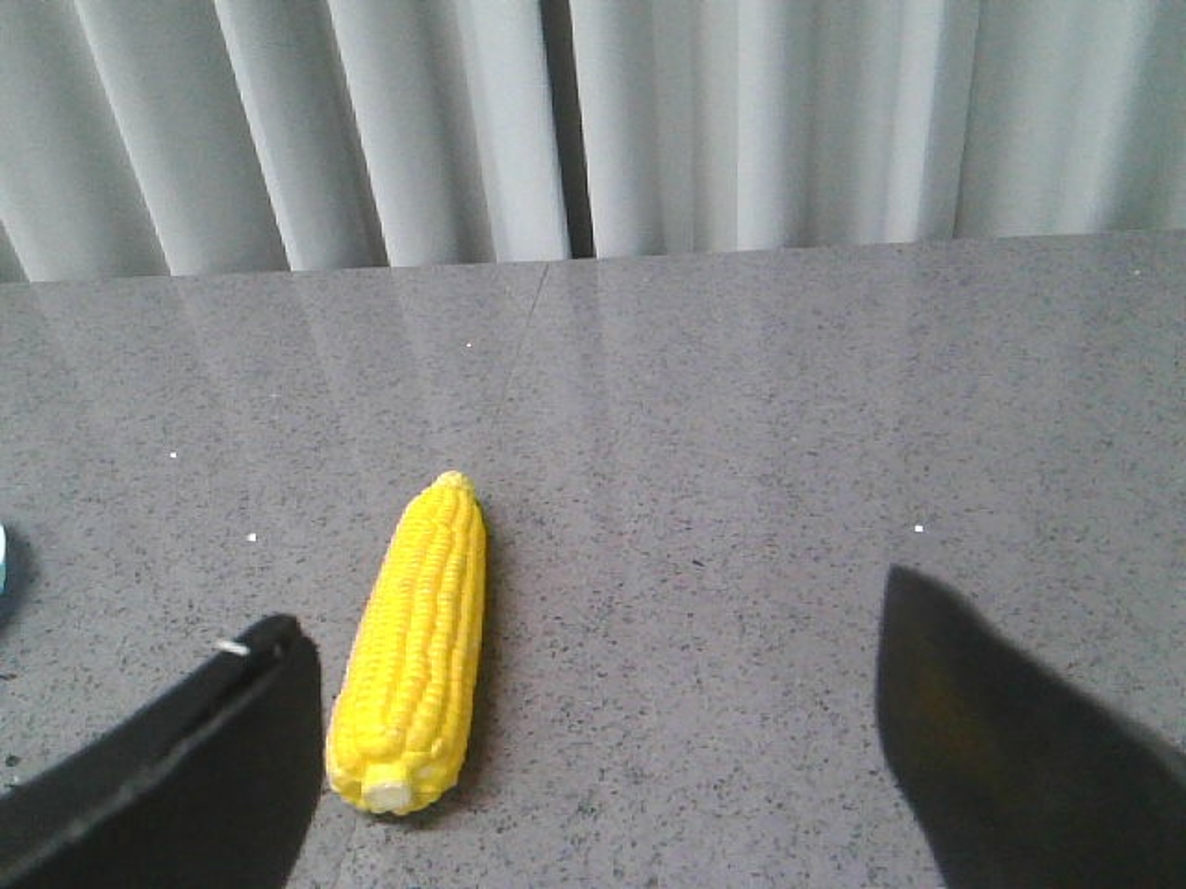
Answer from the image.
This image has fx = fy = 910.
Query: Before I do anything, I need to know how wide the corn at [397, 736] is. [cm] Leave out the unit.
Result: 4.7
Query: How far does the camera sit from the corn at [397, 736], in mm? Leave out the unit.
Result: 311
